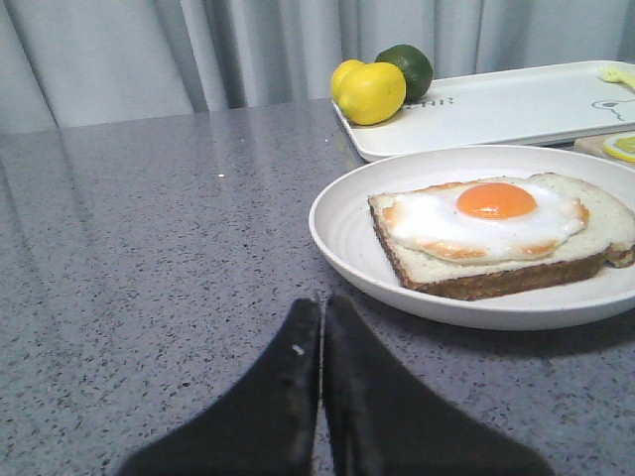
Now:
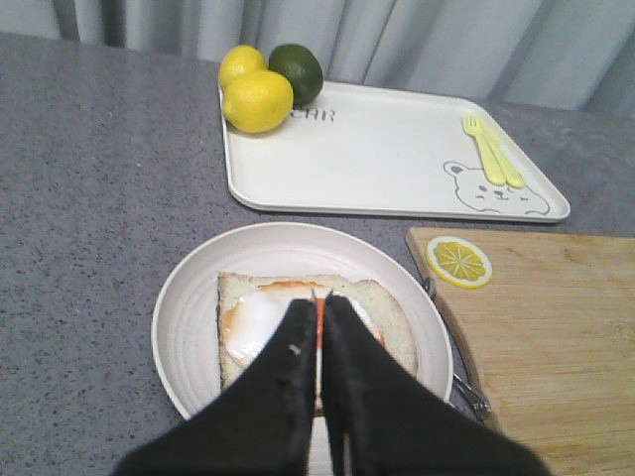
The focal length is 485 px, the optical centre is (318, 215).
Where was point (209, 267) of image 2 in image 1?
[356, 198]
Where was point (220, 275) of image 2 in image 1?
[369, 197]
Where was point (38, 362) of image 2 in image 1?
[206, 289]
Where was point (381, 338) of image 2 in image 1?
[580, 208]
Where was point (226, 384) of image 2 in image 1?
[403, 266]
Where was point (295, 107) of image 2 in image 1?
[409, 101]
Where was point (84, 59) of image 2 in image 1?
[215, 119]
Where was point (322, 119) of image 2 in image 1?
[441, 104]
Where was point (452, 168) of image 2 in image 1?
[604, 104]
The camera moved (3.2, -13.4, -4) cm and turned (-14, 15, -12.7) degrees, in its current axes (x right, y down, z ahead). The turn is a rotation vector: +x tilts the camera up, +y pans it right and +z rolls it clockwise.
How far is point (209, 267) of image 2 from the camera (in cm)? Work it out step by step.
Match in image 1: (356, 198)
Lens distortion: small
Without the rotation = (356, 198) rotated by (14, -15, 12.7) degrees = (244, 70)
Parallax in y = 70 - 267 = -197 px
Pixels from centre = 70 - 215 = -145 px
Depth = (focal length × move down - pixels from centre × move ahead) / parallax = (485 × (-13.4) - (-145) × (-4)) / (-197) = (-6499 - 580) / (-197) = -7079 / (-197) = 35.9 cm
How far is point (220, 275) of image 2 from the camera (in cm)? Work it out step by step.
Match in image 1: (369, 197)
Lens distortion: small
Without the rotation = (369, 197) rotated by (14, -15, 12.7) degrees = (258, 73)
Parallax in y = 73 - 275 = -202 px
Pixels from centre = 73 - 215 = -142 px
Depth = (focal length × move down - pixels from centre × move ahead) / parallax = (485 × (-13.4) - (-142) × (-4)) / (-202) = (-6499 - 568) / (-202) = -7067 / (-202) = 35.0 cm
